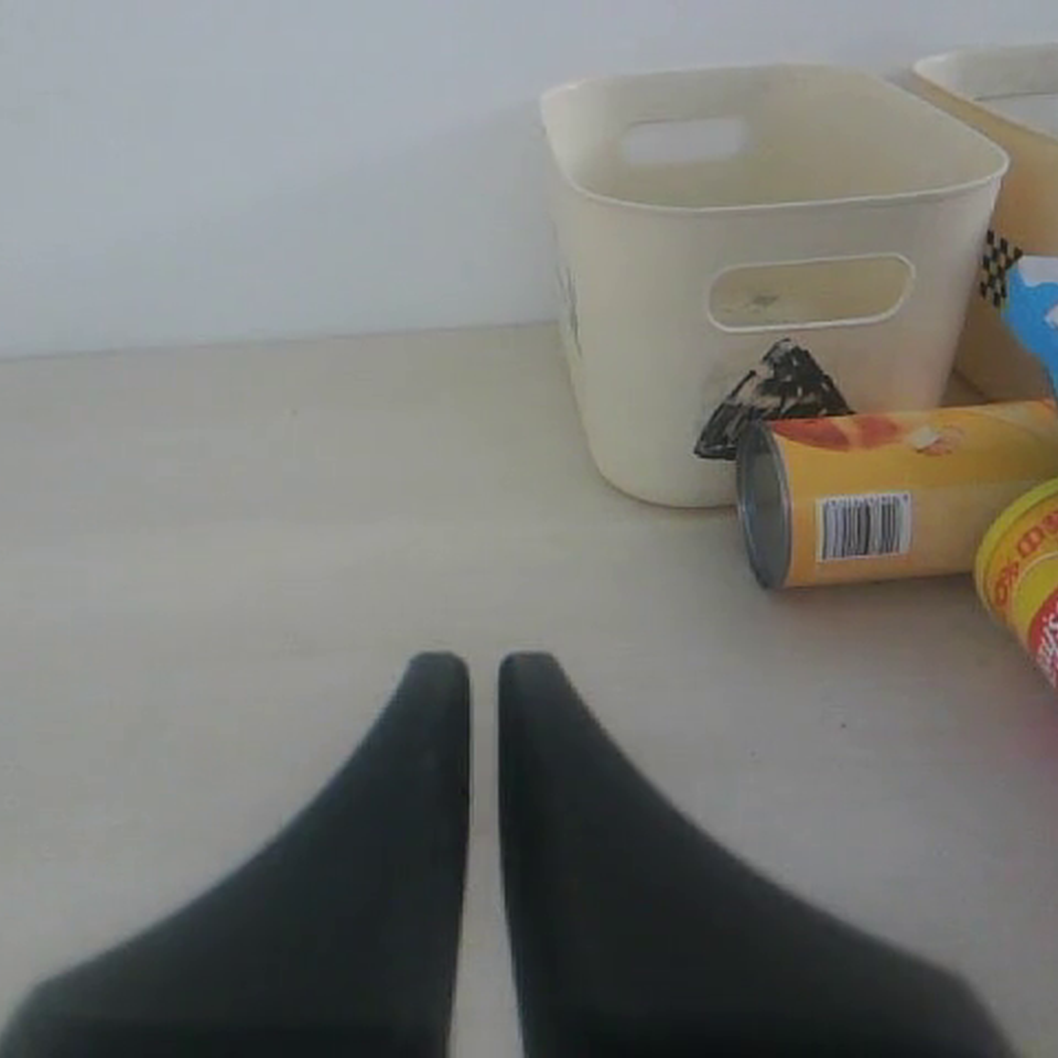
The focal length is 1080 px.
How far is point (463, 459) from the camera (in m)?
0.55
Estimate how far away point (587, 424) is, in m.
0.53
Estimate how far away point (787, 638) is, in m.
0.42
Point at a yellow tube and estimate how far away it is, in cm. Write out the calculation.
Position in the image: (913, 499)
Edges: (738, 508), (1037, 483)
Size in the image = sqrt((1037 - 738)^2 + (508 - 483)^2) = 300 px
True size ≈ 11.3 cm
Distance from the camera = focal length * true size / size in the image = 1080 * 11.3 / 300 = 40.7 cm
